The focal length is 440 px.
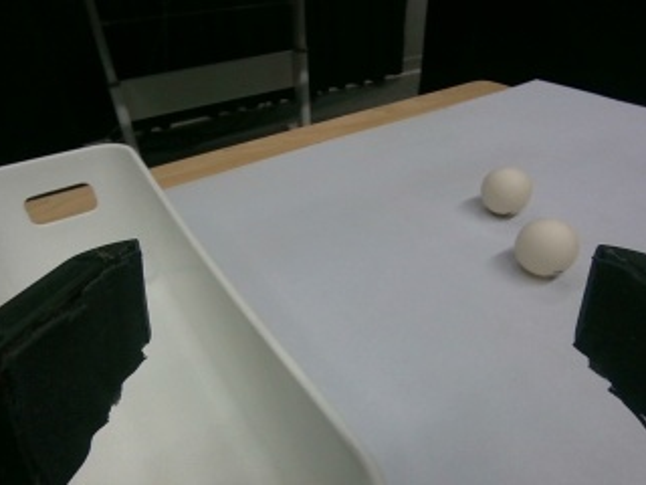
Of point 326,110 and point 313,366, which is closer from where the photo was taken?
point 313,366

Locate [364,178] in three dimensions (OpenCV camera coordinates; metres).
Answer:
(0.040, -0.062, 0.432)

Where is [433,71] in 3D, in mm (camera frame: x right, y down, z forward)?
(338, -525, 1346)

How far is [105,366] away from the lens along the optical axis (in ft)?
0.24

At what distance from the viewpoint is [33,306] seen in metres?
0.06

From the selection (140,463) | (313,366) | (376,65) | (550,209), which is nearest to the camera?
(140,463)

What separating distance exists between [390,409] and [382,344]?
4.3cm

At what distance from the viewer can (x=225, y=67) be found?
1807mm

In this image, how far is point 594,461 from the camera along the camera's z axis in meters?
0.20

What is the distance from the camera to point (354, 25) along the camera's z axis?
2487 mm

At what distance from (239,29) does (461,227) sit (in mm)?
1878

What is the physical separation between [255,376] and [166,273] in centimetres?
14.7

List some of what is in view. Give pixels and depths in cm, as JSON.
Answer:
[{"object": "balls", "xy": [507, 188], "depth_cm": 35.3}]

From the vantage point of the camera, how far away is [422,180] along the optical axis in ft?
1.40

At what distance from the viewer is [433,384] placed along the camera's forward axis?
0.24m

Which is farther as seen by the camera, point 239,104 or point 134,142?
point 239,104

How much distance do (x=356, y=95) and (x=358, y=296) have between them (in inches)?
98.15

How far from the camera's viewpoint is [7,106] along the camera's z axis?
148.9 cm
